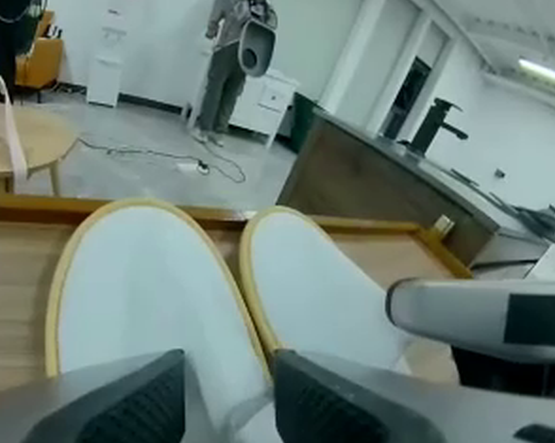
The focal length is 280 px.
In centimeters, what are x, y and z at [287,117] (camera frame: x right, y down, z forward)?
(14.6, -124.5, 333.6)

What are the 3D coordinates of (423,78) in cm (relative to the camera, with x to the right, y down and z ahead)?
(241.5, -226.2, 419.4)

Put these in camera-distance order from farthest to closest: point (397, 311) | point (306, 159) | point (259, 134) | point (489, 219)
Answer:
point (259, 134)
point (306, 159)
point (489, 219)
point (397, 311)

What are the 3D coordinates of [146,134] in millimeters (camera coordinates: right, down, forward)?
(-1032, -705, 2059)

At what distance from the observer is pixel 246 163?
2.39 m

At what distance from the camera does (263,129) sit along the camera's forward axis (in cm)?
298.8

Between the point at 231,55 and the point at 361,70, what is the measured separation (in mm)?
2297

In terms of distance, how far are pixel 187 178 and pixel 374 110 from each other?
3.47 m

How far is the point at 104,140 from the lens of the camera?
1689 mm

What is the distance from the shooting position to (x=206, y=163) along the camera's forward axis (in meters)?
2.05

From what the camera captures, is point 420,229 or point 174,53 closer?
point 420,229

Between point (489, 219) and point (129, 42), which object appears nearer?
point (489, 219)

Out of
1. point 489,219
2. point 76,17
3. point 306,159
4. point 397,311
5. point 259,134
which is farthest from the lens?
point 259,134

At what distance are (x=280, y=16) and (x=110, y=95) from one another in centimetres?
202.0

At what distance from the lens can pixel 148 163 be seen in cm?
168.5

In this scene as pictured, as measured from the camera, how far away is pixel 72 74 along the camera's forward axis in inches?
84.26

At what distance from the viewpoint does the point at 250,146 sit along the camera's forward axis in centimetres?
286.6

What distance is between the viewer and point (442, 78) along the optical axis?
4036mm

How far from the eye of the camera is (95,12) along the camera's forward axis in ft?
6.28

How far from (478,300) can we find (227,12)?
2618mm

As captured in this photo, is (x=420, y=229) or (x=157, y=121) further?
(x=157, y=121)

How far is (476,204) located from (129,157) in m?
1.80

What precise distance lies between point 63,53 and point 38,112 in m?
2.17
